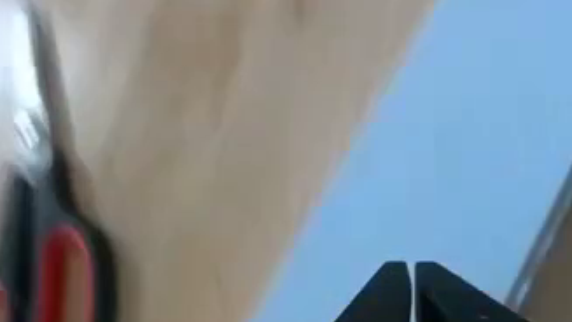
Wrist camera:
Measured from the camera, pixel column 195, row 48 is 25.6 cm away.
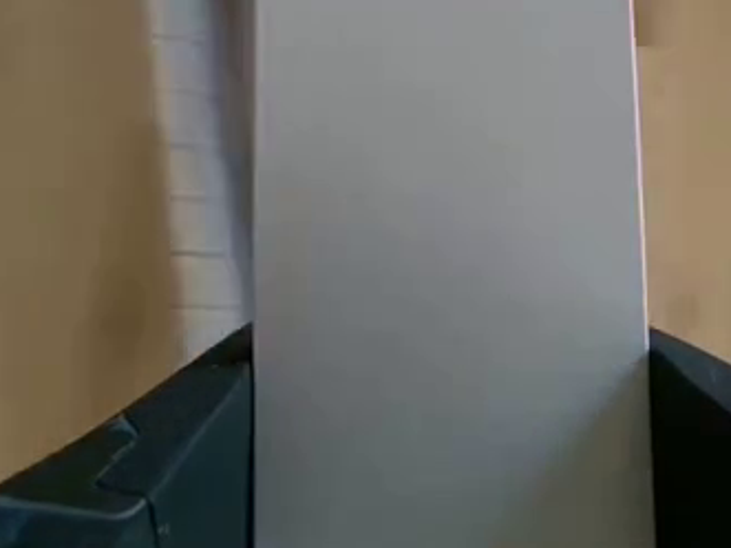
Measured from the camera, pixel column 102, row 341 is 22.9 cm away.
